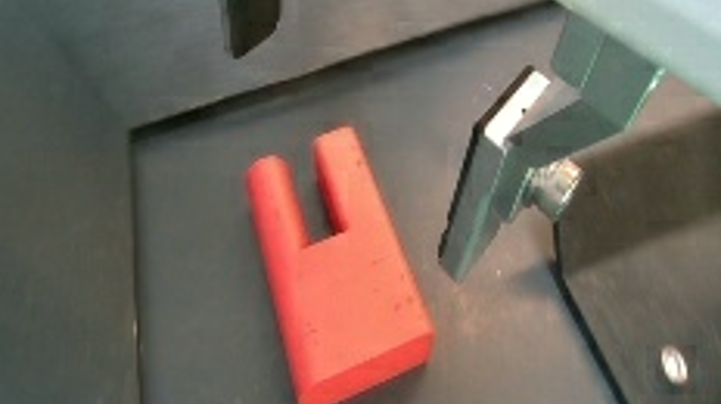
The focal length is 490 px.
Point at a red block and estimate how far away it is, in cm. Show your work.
Location: (352, 315)
Edges: (272, 291), (400, 242)
Size in the image = √((400 - 272)² + (291 - 242)²) = 137 px
True size ≈ 6.2 cm
Distance = focal length × true size / size in the image = 490 × 6.2 / 137 = 22.2 cm
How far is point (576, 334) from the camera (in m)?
0.227
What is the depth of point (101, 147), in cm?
27.3
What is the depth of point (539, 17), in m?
0.333
